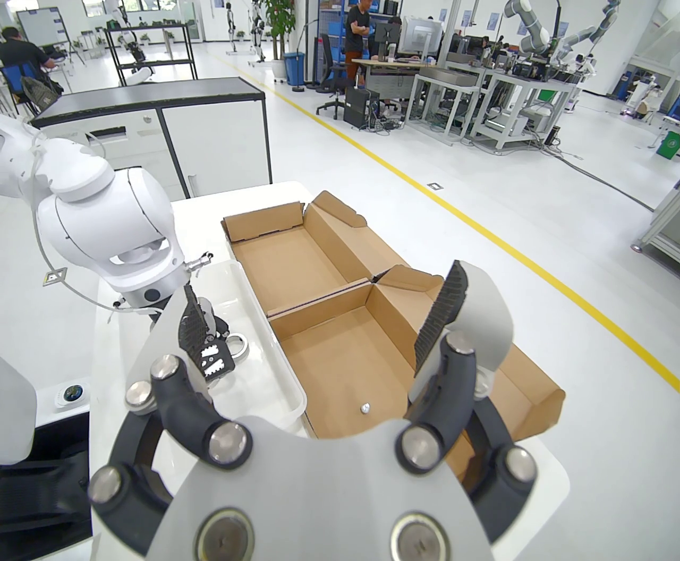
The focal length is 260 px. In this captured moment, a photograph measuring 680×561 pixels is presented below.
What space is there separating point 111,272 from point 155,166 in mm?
930

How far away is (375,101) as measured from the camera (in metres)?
3.278

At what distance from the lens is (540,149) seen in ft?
11.038

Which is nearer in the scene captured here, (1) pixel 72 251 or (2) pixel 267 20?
(1) pixel 72 251

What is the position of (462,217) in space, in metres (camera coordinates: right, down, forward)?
(1.102, -0.448, 2.061)

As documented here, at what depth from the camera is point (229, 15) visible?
4.927 meters

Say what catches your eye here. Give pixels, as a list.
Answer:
- ring (240,345)

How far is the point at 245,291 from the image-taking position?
1.617 ft

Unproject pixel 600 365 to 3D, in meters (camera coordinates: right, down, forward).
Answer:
(1.402, 0.481, 1.193)

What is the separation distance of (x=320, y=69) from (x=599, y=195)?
16.489ft

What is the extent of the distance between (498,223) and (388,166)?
48.04 inches

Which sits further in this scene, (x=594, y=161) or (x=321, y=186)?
(x=594, y=161)

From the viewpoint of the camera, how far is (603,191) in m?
2.621

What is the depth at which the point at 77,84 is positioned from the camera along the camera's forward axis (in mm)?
3609

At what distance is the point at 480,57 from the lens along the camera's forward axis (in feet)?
11.393

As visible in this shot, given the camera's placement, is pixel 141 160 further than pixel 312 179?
No

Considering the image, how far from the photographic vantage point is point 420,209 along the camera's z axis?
2.093 metres

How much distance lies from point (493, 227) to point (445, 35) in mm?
3330
